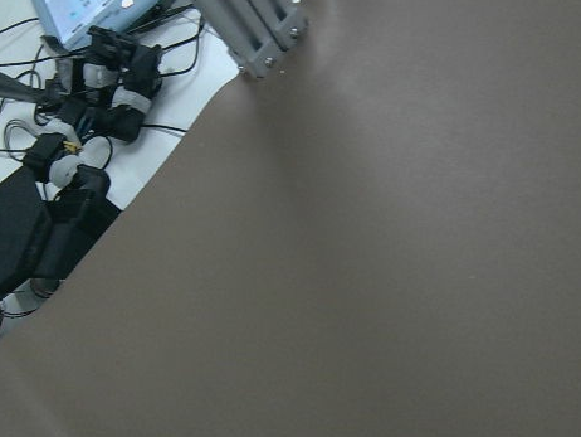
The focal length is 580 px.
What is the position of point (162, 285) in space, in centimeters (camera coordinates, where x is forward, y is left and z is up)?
(49.6, 10.7, -5.6)

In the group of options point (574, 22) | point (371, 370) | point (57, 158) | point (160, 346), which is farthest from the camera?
point (57, 158)

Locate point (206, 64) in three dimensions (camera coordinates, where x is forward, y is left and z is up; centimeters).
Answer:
(72.1, 10.0, 18.4)

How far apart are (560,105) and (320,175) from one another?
0.181 m

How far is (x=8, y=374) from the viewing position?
0.533 m

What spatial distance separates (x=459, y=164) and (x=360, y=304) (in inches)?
4.82

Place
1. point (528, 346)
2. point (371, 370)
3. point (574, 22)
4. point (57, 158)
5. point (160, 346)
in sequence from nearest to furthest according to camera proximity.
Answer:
point (528, 346), point (371, 370), point (574, 22), point (160, 346), point (57, 158)

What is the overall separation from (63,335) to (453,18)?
42.3cm

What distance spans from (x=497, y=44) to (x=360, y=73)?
0.360 feet

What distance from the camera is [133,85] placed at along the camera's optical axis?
0.703 metres

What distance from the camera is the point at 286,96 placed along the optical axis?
518mm

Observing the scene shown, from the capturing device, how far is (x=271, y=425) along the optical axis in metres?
0.402

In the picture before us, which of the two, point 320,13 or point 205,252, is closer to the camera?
point 205,252

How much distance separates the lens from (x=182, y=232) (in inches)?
20.04

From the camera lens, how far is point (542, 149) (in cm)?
39.3

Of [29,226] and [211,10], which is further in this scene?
[29,226]

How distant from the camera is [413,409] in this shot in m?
0.363

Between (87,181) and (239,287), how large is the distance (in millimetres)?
218

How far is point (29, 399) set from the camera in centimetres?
51.0

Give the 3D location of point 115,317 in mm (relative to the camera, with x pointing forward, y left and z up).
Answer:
(503, 150, -85)

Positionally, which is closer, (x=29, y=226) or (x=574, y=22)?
(x=574, y=22)

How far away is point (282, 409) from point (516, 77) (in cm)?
29.1

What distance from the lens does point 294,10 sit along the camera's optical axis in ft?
1.617
